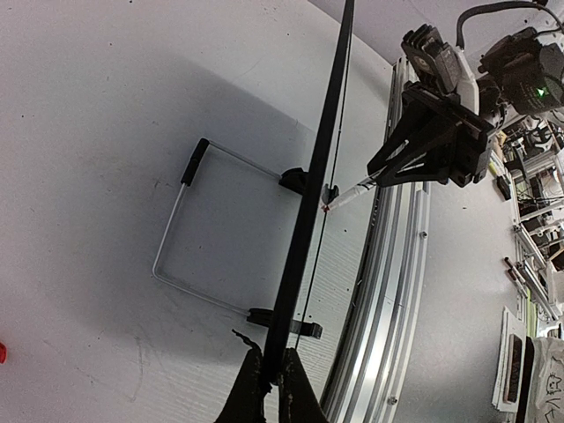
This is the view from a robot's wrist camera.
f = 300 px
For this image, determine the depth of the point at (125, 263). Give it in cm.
23.7 centimetres
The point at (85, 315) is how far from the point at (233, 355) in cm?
13.7 centimetres
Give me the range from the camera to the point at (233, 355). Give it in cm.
25.1 centimetres
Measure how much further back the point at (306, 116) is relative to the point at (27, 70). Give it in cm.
17.0 centimetres
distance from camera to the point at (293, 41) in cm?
47.0 centimetres
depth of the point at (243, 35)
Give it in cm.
41.7 centimetres
